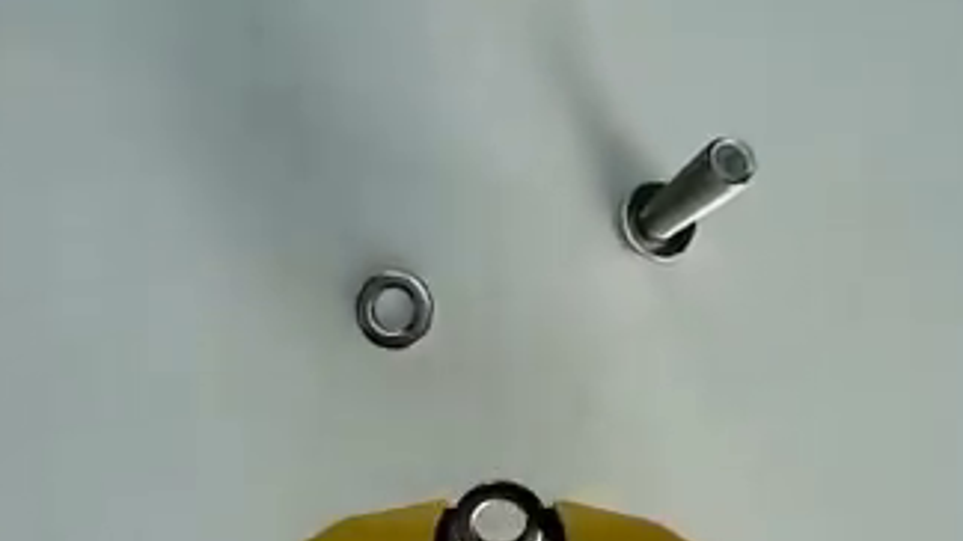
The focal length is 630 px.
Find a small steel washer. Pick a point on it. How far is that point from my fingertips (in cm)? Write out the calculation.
Where the fingertips would meet: at (483, 525), depth ≈ 12.5 cm
Small steel washer: at (390, 280), depth ≈ 16.2 cm
Ahead = object depth - fingertip depth = 16.2 - 12.5 = 3.7 cm
Right of the fingertips ≈ -2.3 cm
Down from the fingertips ≈ -5.1 cm
Straight-line distance = sqrt(ahead^2 + right^2 + down^2) = sqrt(3.7^2 + (-2.3)^2 + (-5.1)^2) = 6.7 cm
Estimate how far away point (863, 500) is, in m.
0.145
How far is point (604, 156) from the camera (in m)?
0.165
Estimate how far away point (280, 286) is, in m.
0.164
